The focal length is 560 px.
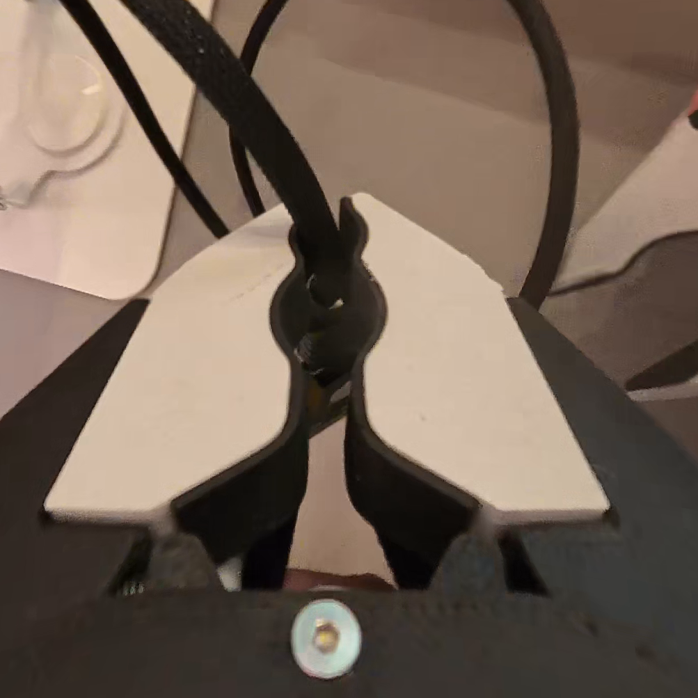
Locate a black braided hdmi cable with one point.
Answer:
(182,30)

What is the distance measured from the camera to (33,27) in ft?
1.062

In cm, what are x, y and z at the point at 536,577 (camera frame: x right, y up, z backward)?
(1.9, -2.2, -6.3)

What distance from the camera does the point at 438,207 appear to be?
0.978 ft

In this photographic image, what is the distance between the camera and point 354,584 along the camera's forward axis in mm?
337

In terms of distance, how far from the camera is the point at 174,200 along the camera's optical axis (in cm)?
33.0

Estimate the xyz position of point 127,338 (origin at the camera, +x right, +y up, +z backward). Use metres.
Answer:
(-0.034, 0.003, -0.086)

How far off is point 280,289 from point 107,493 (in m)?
0.042

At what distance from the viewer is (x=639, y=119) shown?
0.885ft

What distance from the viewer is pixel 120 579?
0.062 meters

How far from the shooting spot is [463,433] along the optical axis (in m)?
0.075

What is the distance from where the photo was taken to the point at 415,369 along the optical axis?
8.3cm
